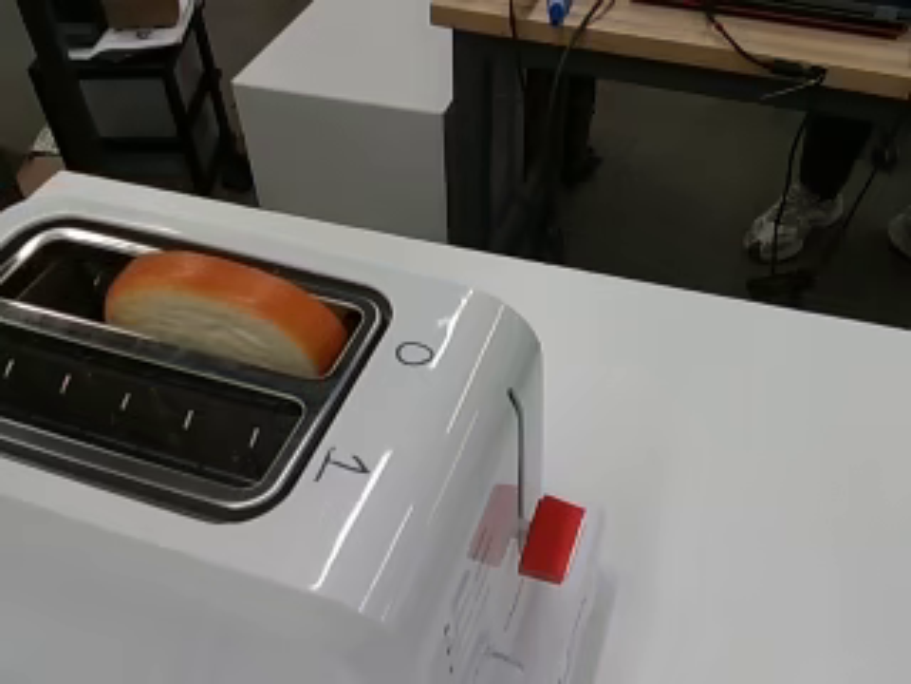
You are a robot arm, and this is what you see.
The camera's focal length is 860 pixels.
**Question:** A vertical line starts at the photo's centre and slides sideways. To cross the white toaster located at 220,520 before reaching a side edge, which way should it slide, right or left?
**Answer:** left

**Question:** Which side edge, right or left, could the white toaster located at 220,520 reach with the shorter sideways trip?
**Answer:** left

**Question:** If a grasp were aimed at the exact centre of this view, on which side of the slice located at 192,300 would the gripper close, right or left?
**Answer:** right

